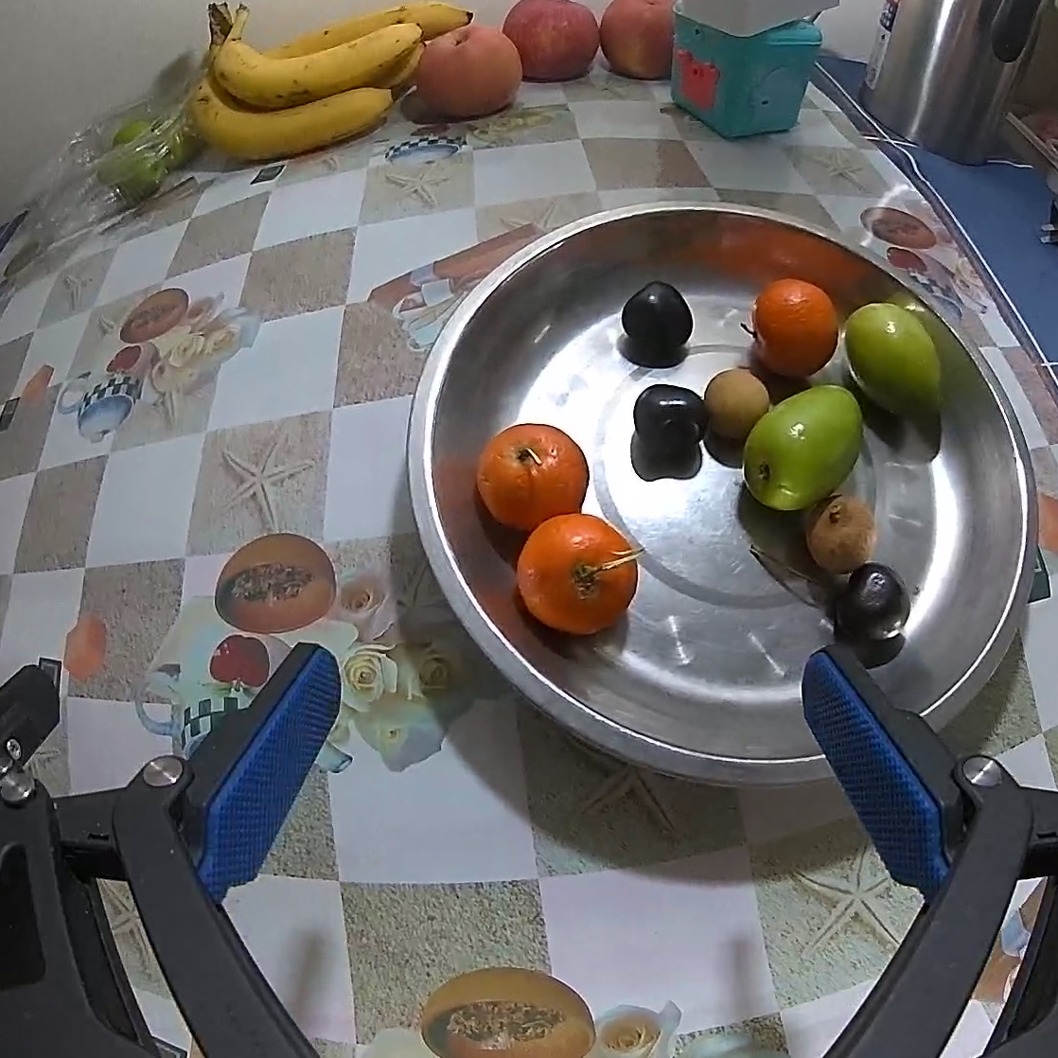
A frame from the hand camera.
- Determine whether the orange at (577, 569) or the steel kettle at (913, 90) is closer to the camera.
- The orange sits closer.
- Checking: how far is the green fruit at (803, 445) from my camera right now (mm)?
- Somewhere near 181mm.
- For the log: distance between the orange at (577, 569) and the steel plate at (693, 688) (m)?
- They're about 0.058m apart.
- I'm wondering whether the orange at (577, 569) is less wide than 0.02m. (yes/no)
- no
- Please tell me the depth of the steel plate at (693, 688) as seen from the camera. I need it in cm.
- Approximately 17.8cm.
